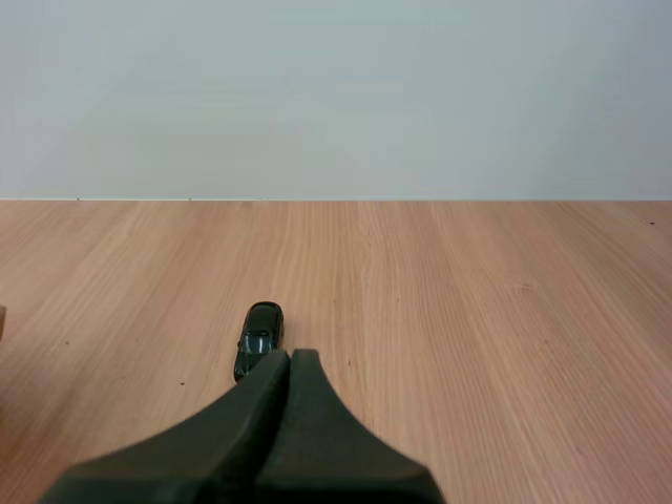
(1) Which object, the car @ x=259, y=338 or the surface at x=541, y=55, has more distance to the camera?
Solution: I'd go with the surface at x=541, y=55.
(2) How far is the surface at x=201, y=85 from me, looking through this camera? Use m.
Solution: Roughly 0.415 meters.
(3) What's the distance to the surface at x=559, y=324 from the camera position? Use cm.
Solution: 31.5 centimeters or so.
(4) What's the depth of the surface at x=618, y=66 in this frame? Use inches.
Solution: Maybe 16.1 inches.
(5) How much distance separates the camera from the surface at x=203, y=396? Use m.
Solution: Somewhere near 0.262 meters.
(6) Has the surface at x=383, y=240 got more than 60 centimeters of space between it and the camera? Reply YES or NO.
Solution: NO
